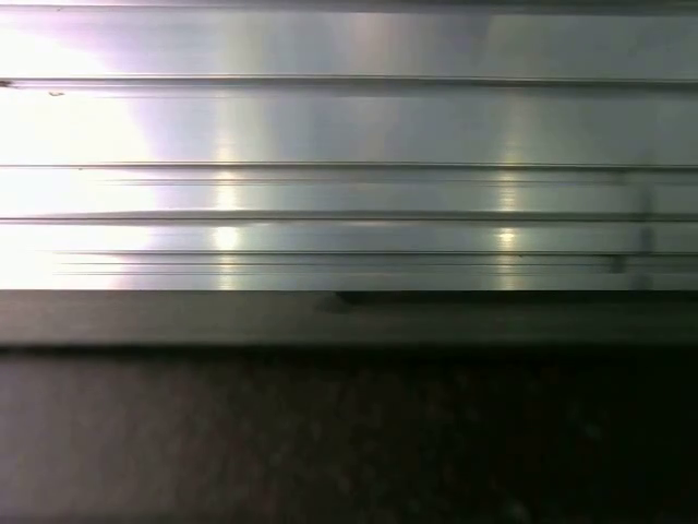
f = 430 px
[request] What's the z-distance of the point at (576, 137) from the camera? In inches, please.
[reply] 7.8
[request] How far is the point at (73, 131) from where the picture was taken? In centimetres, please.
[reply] 19.8
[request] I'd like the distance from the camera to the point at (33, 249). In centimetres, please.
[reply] 22.1
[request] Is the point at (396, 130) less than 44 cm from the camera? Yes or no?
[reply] Yes
